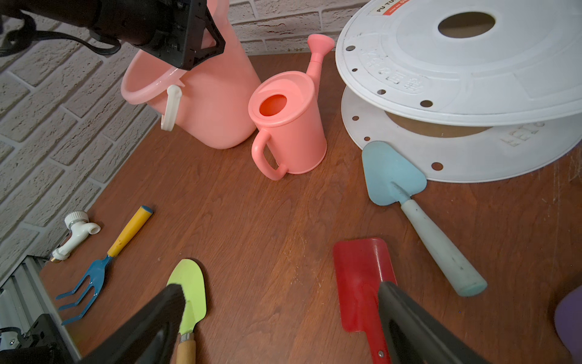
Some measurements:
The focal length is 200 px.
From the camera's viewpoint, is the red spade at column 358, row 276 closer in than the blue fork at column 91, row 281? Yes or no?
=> yes
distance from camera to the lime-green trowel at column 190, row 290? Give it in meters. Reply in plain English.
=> The depth of the lime-green trowel at column 190, row 290 is 0.309 meters.
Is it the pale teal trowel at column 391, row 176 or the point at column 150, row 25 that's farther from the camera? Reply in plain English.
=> Given the pale teal trowel at column 391, row 176 and the point at column 150, row 25, the farther one from the lens is the pale teal trowel at column 391, row 176.
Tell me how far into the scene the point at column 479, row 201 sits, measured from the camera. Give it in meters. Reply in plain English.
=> In camera coordinates, the point at column 479, row 201 has a depth of 0.242 meters.
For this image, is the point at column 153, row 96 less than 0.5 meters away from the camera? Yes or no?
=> yes
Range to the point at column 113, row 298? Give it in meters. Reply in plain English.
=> From the lens, the point at column 113, row 298 is about 0.360 meters away.
